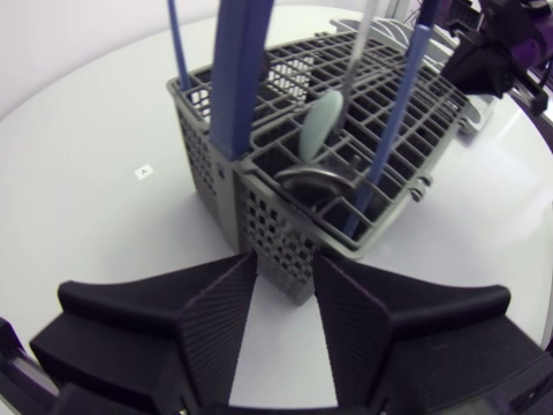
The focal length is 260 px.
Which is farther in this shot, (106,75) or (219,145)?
(106,75)

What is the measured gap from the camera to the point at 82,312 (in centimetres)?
3.9

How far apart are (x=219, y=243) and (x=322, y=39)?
0.651ft

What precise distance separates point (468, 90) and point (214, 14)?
61.6cm

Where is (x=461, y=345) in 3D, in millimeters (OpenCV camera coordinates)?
(34, 27, 35)

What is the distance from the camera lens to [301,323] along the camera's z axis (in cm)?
18.8

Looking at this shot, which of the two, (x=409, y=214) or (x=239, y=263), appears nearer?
(x=239, y=263)

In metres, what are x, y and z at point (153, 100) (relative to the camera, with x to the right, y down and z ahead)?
(-0.170, -0.143, 0.309)

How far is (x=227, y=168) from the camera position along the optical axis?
119mm

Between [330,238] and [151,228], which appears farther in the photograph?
[151,228]

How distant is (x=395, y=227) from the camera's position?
0.795 feet

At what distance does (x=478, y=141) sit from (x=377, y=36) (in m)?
0.298

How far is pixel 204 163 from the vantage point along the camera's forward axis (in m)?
0.166

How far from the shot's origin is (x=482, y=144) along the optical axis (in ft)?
1.151

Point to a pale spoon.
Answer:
(322, 119)

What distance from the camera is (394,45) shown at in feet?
1.369

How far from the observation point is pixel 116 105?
0.299 meters

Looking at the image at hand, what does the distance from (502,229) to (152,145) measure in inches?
18.05
